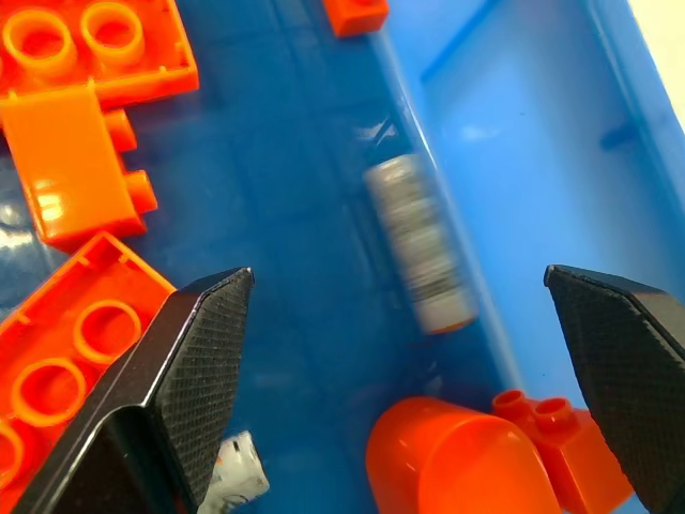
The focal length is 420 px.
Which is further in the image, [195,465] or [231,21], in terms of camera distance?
[231,21]

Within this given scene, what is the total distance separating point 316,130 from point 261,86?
0.021 metres

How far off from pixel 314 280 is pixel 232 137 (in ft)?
0.158

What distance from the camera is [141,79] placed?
0.347 ft

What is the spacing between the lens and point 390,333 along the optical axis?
0.409ft

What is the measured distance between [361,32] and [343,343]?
0.101m

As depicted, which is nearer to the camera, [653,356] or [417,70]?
[653,356]

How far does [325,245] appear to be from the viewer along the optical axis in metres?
0.125

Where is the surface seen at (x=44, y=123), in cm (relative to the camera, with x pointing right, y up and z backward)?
(-6.6, 3.0, -9.4)

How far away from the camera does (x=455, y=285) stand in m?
0.124

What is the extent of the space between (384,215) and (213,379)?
7.3 cm

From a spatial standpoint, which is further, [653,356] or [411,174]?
[411,174]

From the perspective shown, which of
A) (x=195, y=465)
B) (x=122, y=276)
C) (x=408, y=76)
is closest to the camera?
(x=195, y=465)

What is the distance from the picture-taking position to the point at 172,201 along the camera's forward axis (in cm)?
11.5

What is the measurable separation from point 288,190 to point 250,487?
0.259ft

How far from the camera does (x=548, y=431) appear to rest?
10.5cm

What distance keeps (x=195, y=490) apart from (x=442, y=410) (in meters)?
0.060

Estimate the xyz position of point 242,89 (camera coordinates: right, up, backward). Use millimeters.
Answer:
(-29, 51, -127)

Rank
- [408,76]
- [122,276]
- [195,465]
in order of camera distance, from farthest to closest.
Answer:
[408,76] > [122,276] > [195,465]

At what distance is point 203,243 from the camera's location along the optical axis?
115mm

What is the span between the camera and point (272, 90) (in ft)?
0.426

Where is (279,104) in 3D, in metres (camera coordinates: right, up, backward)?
(-0.018, 0.047, -0.130)

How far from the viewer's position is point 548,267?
0.101 metres
